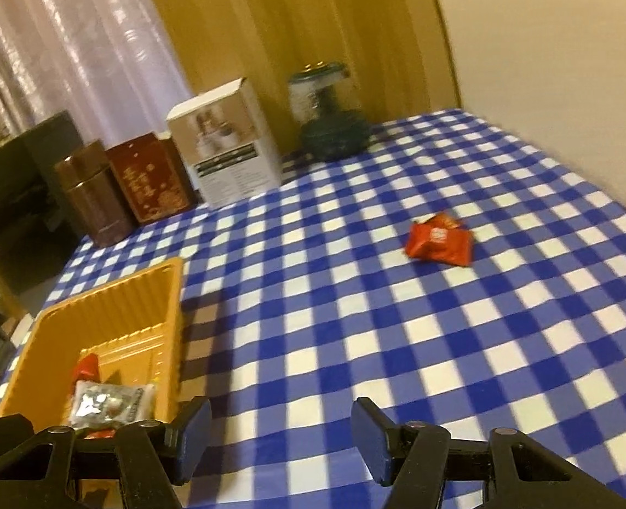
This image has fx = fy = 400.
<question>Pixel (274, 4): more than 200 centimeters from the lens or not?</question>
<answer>no</answer>
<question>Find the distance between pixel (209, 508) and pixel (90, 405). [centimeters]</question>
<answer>around 16 centimeters</answer>
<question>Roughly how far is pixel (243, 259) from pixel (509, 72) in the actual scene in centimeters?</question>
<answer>around 51 centimeters</answer>
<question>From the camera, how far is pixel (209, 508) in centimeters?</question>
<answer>around 25 centimeters</answer>
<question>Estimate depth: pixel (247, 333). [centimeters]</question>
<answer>around 40 centimeters</answer>
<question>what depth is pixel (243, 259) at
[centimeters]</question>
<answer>around 53 centimeters</answer>
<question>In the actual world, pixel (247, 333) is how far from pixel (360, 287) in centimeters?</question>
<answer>around 12 centimeters</answer>
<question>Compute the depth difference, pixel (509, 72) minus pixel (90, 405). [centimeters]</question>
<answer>around 24 centimeters</answer>
